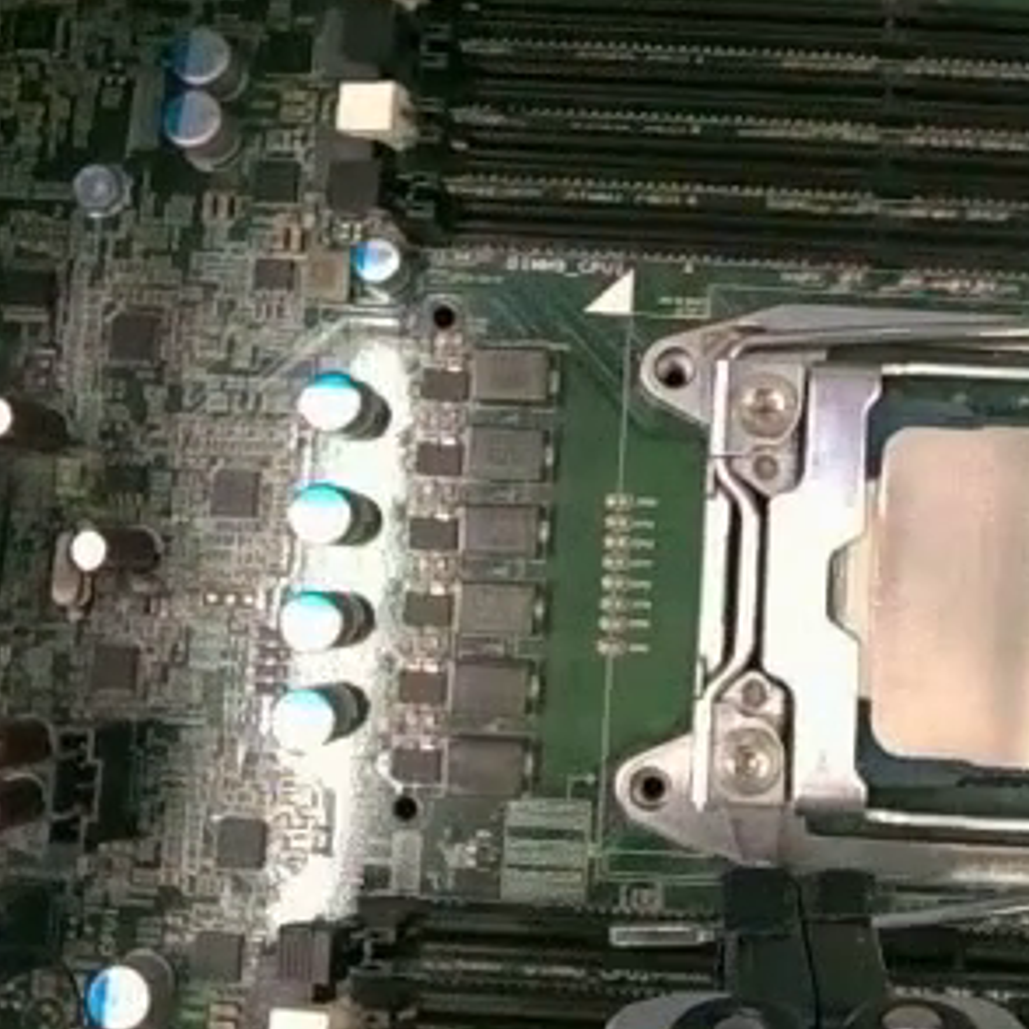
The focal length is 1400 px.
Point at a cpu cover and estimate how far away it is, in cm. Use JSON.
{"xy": [792, 596], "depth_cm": 18.0}
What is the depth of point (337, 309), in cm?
19.1
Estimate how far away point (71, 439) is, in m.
0.189
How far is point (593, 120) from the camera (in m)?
0.193
